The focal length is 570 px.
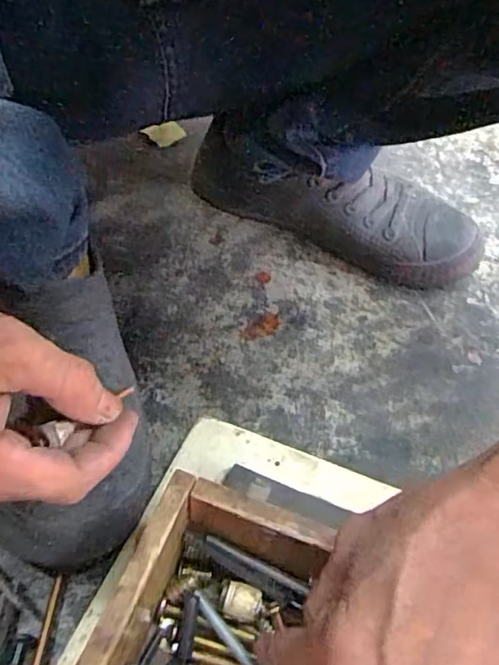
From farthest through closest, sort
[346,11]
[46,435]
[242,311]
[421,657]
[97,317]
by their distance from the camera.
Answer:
[242,311] > [97,317] > [346,11] > [46,435] > [421,657]

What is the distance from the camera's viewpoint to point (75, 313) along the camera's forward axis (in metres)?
0.33

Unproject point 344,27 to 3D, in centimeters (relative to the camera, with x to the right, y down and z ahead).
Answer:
(5.1, -16.5, 30.6)

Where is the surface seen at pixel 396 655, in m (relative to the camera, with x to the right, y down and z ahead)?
(0.043, 0.095, 0.167)

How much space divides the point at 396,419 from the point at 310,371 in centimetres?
6.8

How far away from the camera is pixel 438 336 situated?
0.43 meters

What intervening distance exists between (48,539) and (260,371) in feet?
0.56

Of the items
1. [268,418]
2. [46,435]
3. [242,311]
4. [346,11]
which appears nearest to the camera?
[46,435]

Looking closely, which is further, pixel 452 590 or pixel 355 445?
pixel 355 445

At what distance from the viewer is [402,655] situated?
0.548 feet

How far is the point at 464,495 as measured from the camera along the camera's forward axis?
17.6 cm

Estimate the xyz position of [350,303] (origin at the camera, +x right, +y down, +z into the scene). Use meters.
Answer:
(0.080, -0.023, 0.449)

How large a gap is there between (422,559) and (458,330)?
29.7 cm

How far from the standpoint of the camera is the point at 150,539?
242mm

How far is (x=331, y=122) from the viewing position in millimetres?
360

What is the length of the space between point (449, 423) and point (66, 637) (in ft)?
0.86

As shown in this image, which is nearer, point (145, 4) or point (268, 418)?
point (145, 4)

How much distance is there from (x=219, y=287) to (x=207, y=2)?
0.666 ft

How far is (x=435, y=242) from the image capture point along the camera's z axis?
1.435 ft

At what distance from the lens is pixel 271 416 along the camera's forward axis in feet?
1.25

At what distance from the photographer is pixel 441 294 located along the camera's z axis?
18.02 inches

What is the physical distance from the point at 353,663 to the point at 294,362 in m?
0.25

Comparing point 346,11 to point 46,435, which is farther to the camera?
point 346,11
